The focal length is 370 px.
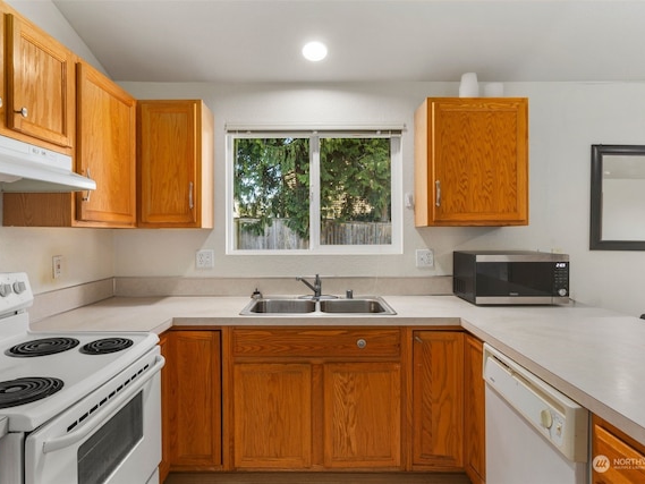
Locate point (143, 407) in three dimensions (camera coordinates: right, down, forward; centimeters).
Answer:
(-67, 62, 137)

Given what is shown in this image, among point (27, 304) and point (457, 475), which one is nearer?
point (27, 304)

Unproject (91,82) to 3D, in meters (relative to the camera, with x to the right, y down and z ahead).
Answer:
(-1.06, -0.73, 1.67)

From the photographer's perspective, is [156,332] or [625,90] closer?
[156,332]

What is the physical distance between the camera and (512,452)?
4.29ft

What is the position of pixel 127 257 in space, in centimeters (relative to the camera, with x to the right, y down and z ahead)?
(-128, 10, 241)

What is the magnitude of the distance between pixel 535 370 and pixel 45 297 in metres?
2.11

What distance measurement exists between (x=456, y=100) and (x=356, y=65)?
2.10 ft

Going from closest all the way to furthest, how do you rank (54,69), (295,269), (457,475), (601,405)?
(601,405) < (54,69) < (457,475) < (295,269)

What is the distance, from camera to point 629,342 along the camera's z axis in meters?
1.38

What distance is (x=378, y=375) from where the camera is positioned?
1833 mm

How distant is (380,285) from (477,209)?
75 centimetres

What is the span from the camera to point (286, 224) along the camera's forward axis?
253 cm

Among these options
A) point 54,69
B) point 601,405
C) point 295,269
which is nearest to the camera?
point 601,405

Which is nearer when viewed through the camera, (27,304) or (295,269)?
(27,304)

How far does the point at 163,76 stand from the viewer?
7.73ft

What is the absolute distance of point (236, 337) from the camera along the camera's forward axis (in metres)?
1.81

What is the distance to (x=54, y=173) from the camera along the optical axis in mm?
1249

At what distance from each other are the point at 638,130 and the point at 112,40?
10.8ft

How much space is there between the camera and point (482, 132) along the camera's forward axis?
2114 mm

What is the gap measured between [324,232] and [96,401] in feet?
5.61

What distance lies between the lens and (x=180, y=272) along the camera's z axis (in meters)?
2.42

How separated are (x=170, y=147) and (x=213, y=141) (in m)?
0.37
